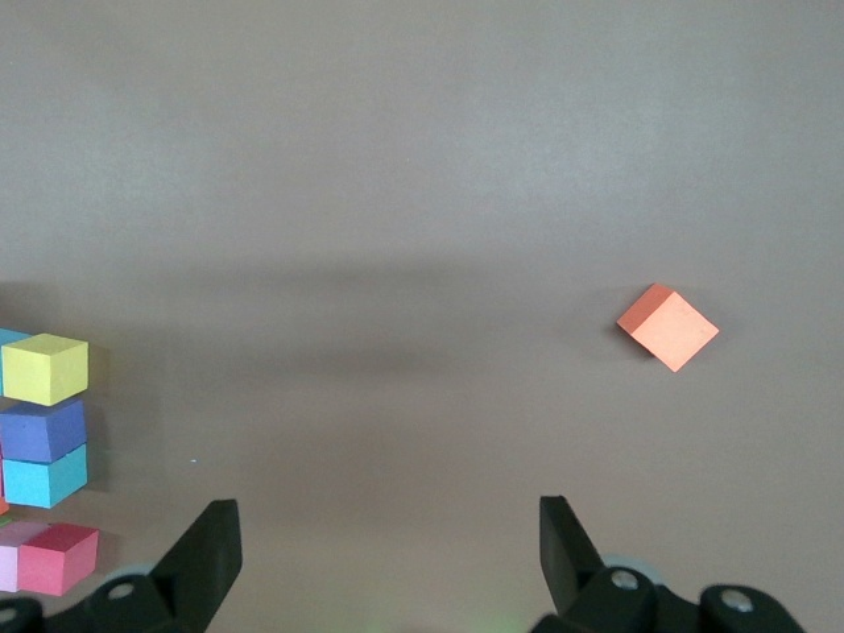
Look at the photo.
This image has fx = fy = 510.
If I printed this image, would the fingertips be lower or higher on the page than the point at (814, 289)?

Lower

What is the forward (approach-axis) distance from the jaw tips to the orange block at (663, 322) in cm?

35 centimetres

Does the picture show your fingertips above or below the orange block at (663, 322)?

Below

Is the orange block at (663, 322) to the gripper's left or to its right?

Right

